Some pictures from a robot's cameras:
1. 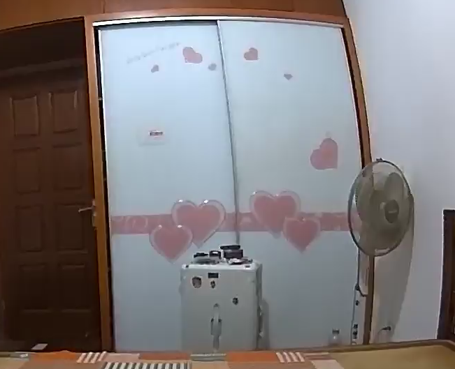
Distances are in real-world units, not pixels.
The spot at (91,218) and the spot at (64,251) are 0.3 m apart.
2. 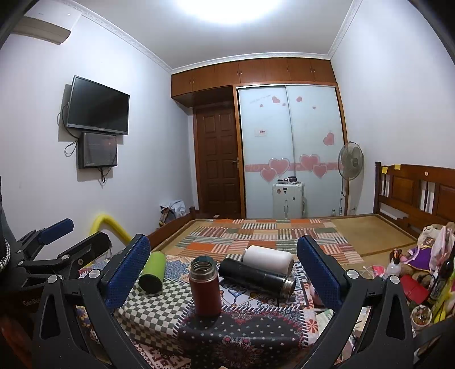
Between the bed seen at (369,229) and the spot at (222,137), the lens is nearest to the bed seen at (369,229).
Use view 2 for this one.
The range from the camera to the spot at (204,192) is 3.3 m.
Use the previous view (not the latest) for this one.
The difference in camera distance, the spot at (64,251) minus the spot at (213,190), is 0.4 m.
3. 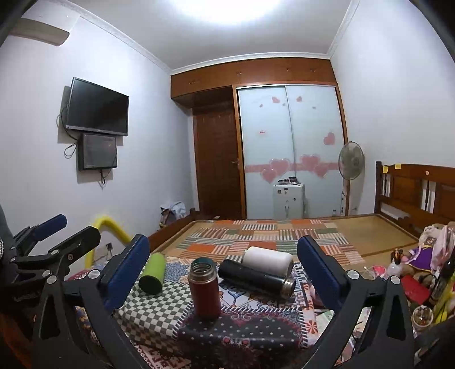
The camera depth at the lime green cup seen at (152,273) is 0.4 m.
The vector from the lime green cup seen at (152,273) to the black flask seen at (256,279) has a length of 0.3 m.
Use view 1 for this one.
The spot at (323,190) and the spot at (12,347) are 2.2 m apart.
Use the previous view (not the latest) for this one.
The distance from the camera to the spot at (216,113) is 3.0 m.
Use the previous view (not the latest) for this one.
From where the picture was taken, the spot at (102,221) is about 1.3 m away.
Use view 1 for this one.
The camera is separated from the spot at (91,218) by 2.8 m.
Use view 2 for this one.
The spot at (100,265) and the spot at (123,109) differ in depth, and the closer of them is the spot at (100,265).
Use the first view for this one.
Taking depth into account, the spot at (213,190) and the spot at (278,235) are 0.4 m apart.
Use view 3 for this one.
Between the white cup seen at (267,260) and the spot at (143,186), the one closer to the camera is the white cup seen at (267,260).
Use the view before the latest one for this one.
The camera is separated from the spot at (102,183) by 1.3 m.
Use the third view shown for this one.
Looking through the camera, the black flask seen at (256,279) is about 0.4 m away.
